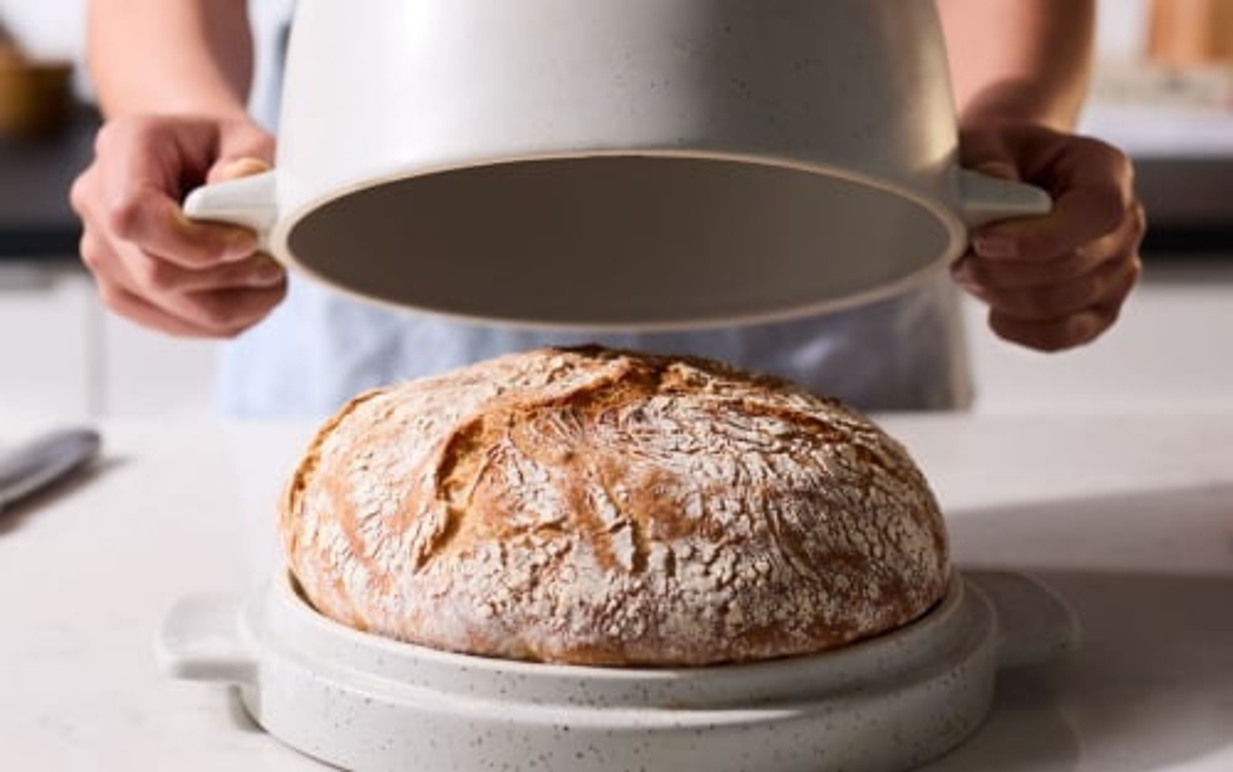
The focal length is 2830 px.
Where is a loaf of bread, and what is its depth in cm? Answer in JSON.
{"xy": [610, 516], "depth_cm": 91.0}
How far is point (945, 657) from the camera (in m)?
0.947
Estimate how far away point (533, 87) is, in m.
0.878
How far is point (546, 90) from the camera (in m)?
0.878
